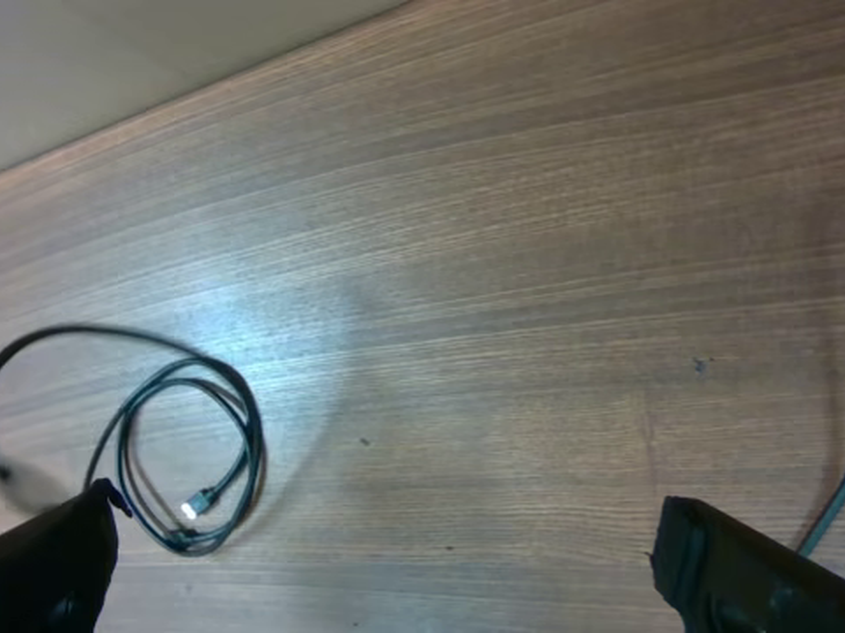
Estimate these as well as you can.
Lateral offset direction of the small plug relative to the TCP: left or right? Left.
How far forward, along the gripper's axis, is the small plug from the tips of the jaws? 281mm.
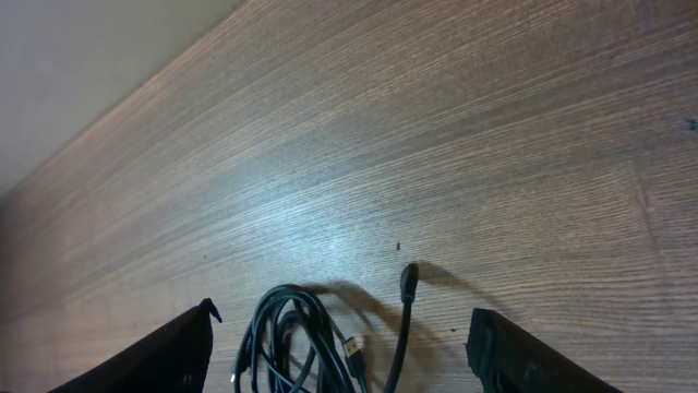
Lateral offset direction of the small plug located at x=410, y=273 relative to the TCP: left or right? Right.
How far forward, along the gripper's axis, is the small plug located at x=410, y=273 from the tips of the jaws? 159mm.
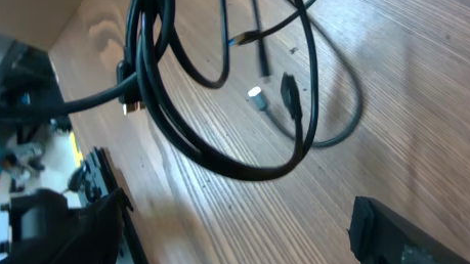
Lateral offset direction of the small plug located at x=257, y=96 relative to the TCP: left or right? Right.
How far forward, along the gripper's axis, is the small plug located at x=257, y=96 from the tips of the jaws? 319mm.
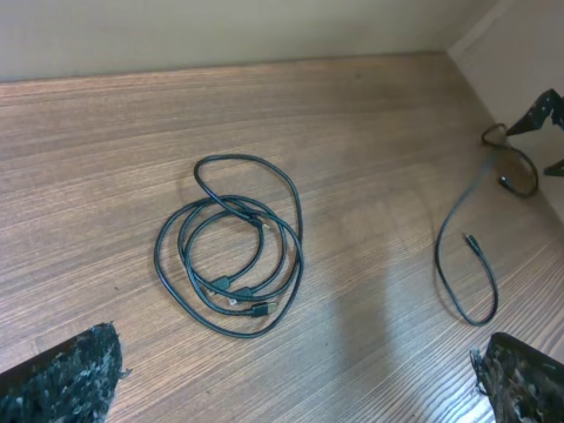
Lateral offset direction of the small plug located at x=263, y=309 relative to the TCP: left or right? Left.
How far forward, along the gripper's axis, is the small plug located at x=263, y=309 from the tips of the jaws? 273mm.
